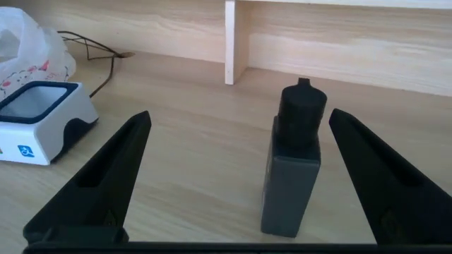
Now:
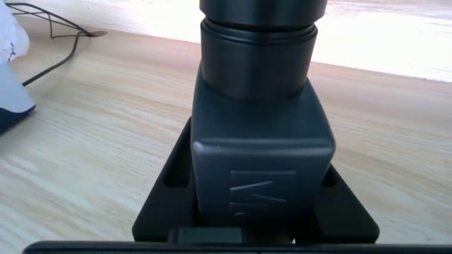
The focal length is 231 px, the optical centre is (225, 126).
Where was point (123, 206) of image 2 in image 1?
[182, 187]
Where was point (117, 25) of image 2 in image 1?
[143, 47]
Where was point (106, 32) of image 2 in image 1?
[133, 53]
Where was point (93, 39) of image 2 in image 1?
[124, 60]
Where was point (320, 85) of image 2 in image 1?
hidden
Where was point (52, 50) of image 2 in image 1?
[92, 70]
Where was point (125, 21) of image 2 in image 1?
[150, 44]
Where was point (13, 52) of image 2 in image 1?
[67, 74]
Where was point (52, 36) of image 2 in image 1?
[89, 58]
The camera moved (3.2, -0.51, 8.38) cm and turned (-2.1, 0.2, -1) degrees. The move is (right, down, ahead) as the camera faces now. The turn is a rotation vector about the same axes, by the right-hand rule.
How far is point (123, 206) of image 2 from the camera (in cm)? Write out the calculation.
Match in image 1: (182, 187)
Lens distortion: small
Without the rotation = (182, 187) rotated by (2.1, -0.2, 1) degrees = (181, 177)
Shift in x = 181 - 123 = 58 px
Pixels from centre = 181 - 225 = -44 px
Depth = (focal length × move right - pixels from centre × move ahead) / shift = (231 × 3.2 - (-44) × 8.38) / 58 = (739.2 - (-368.72)) / 58 = 1107.92 / 58 = 19.1 cm
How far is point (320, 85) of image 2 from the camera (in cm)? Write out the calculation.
Match in image 1: hidden, so can't triangulate
Depth ≈ 34.3 cm
